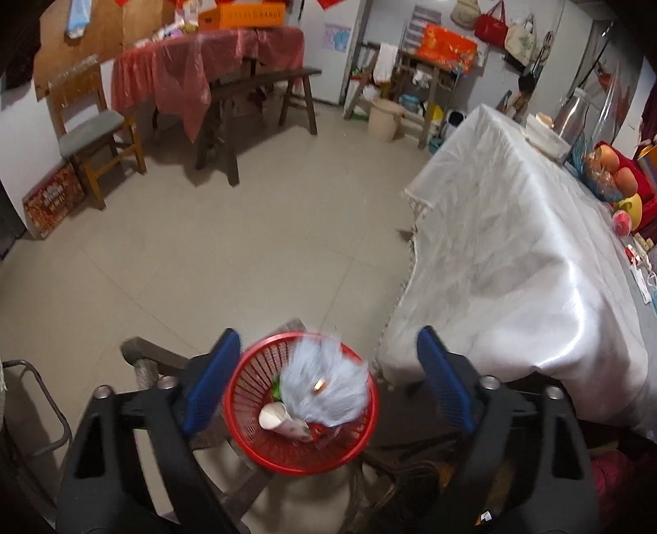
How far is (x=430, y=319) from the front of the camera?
1.110ft

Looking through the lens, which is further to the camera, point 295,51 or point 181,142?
point 181,142

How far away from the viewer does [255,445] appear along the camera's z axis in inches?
10.52

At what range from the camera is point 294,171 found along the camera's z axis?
4.309 ft

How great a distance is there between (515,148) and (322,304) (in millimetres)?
740

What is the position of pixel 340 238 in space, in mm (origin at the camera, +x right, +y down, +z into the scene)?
(46, -106, 1071)

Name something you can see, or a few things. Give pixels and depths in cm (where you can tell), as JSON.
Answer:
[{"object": "paper cup", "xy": [273, 417]}, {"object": "bench", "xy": [267, 80], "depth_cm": 103.0}, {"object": "red mesh basket", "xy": [263, 448]}, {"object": "white cloth", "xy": [513, 267], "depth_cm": 19.0}]

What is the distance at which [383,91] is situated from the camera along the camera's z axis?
1726mm

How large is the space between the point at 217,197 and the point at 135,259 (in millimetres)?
491

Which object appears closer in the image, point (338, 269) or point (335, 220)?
point (338, 269)

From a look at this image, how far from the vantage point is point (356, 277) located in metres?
0.96

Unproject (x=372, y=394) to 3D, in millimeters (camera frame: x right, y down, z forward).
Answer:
(60, 183, 316)

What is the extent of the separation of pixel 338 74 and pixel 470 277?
228.2 centimetres

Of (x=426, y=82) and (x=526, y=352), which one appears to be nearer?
(x=526, y=352)

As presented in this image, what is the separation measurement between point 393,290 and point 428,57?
1.81m

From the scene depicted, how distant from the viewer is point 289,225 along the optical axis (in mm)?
1067

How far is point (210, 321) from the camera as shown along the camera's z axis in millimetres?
759

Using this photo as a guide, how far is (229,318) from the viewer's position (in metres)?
0.78
